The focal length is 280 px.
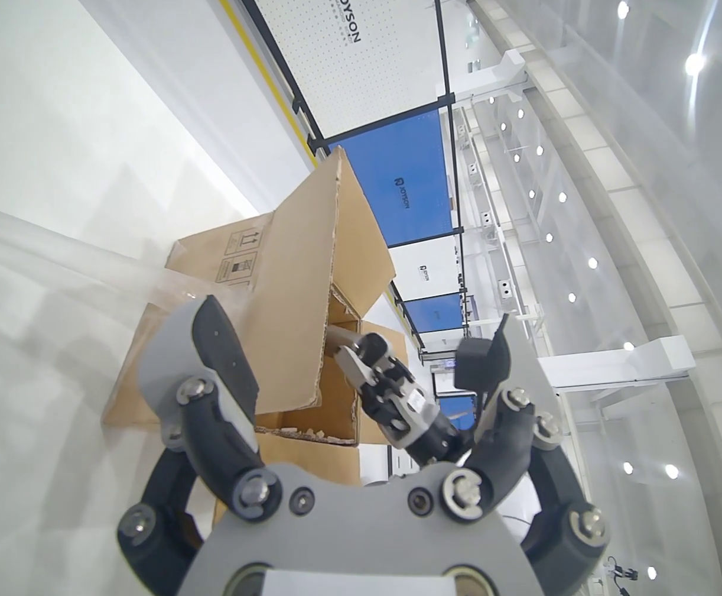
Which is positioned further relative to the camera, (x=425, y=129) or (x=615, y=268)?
(x=615, y=268)

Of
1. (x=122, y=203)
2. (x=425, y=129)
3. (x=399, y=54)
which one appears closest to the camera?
(x=122, y=203)

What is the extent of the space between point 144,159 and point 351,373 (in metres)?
0.379

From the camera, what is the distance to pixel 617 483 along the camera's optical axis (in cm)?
486.9

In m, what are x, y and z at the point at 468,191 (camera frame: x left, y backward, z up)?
(-2.541, -6.644, 2.502)

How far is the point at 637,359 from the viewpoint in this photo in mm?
4271

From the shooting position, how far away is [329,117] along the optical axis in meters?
2.113

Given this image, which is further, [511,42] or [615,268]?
[511,42]

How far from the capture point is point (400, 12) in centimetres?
158.1

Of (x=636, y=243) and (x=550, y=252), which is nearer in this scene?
(x=636, y=243)

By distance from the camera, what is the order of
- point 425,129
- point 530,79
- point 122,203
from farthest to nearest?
point 530,79, point 425,129, point 122,203

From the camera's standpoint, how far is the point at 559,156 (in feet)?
18.196

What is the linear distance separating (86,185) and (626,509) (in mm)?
7820

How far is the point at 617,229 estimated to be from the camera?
4.713m

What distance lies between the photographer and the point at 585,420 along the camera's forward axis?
5.600m

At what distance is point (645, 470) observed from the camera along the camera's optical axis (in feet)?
14.416

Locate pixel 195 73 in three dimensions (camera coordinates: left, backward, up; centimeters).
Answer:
(77.6, -127.1, 105.3)

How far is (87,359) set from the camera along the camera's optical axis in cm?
26.6

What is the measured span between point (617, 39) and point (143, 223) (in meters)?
7.107

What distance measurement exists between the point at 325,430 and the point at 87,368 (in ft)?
1.090

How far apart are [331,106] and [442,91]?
2.597 ft

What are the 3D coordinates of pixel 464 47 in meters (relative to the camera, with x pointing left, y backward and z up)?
(-2.185, -5.762, 5.316)

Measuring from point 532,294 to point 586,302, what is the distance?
1.083 meters
